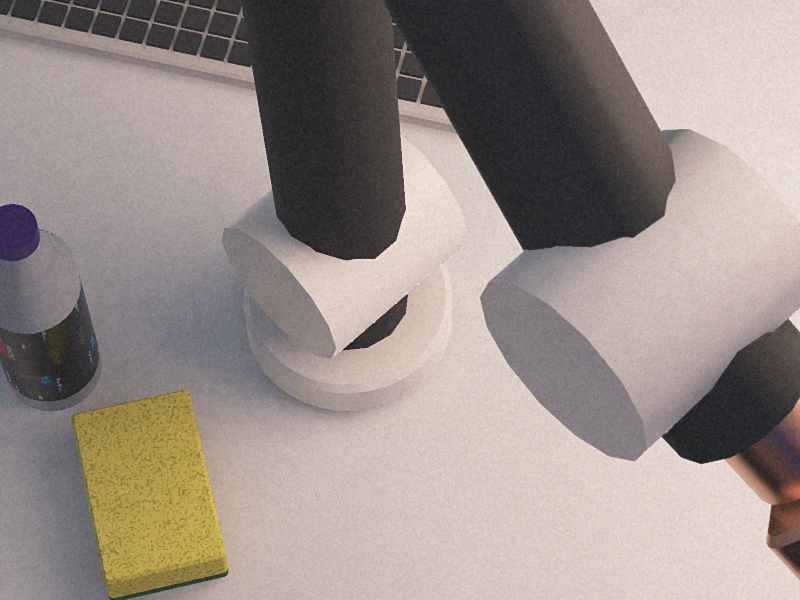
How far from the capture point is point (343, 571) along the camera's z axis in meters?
1.504

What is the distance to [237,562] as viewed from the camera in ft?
4.943

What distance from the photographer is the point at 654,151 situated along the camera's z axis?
104.5cm

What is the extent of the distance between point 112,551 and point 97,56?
0.371 metres

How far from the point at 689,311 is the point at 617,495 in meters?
0.510

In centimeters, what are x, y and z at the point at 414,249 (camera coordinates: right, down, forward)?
(0.9, -3.0, 144.9)

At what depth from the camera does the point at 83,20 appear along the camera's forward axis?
166.3cm

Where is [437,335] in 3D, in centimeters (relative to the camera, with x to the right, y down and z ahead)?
(2.3, 2.2, 153.7)

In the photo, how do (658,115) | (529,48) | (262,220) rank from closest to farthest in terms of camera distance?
(529,48)
(262,220)
(658,115)

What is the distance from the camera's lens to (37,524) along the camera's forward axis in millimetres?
1518

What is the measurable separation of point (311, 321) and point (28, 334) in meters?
0.167

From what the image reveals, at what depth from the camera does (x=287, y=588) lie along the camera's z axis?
1499mm

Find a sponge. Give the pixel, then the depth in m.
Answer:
[149, 495], 1.489 m

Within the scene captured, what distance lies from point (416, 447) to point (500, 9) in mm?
564

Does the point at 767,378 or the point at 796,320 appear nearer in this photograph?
the point at 767,378

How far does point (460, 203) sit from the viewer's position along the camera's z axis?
1.618 metres

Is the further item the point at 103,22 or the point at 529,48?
the point at 103,22

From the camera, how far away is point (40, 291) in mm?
1427
